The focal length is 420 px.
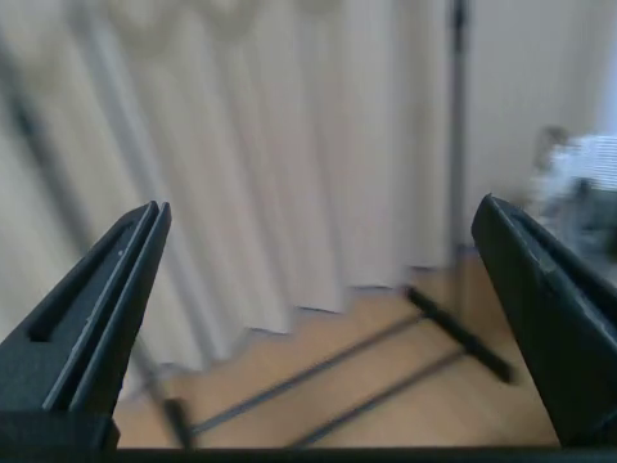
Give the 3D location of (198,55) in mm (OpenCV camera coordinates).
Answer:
(-219, -350, 814)

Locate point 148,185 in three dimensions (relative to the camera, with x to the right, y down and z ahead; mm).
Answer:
(-343, -98, 873)

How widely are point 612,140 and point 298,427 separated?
1.030 meters

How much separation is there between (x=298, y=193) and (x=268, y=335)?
0.453 m

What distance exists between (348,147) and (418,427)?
703 mm

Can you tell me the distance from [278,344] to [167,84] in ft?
2.500

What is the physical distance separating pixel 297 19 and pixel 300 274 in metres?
0.665

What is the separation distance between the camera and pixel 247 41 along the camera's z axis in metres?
0.878

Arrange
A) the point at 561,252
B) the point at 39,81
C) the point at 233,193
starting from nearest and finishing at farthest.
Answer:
1. the point at 561,252
2. the point at 39,81
3. the point at 233,193

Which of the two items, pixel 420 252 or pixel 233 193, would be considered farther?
pixel 420 252

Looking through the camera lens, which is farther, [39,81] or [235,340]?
[235,340]

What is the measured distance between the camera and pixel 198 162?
0.946 m

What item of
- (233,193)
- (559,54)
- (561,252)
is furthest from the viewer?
(559,54)

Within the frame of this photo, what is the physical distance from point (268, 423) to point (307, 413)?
10.1 cm

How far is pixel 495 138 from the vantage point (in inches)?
48.94

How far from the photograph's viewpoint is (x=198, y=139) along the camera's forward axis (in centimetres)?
91.6

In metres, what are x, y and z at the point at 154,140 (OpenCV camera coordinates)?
(-0.319, -0.189, 0.847)

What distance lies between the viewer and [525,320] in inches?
6.51

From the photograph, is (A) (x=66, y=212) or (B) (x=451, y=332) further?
(B) (x=451, y=332)

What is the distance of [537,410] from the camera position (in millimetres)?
969

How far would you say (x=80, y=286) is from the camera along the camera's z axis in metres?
0.141

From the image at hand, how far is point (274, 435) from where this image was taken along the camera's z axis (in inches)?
38.75

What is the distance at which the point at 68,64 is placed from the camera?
0.736 m
